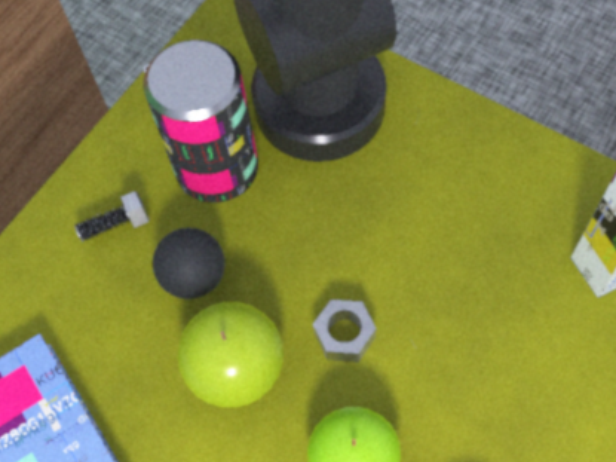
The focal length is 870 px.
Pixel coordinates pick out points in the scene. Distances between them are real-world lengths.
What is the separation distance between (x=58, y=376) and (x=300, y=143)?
0.802 feet

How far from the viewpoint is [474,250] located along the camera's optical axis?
2.151 ft

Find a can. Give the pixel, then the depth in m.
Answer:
(202, 119), 0.579 m

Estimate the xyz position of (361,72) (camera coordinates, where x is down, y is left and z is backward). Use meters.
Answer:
(-0.125, -0.042, -0.691)

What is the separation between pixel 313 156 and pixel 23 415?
283 mm

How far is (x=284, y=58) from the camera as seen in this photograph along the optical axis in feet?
1.908

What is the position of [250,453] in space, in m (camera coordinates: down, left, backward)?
(0.152, 0.040, -0.597)

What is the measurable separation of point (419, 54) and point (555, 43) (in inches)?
10.24

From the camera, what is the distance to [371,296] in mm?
643

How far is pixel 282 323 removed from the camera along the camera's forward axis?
63.8cm

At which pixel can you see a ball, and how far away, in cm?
(189, 263), 60.8 cm

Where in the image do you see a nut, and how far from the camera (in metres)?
[345,314], 0.625 metres

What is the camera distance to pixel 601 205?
0.570 m

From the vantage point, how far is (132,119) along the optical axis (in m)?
0.723

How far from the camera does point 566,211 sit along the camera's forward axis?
666 millimetres

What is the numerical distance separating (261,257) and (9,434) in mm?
214

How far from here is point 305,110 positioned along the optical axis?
67.1cm
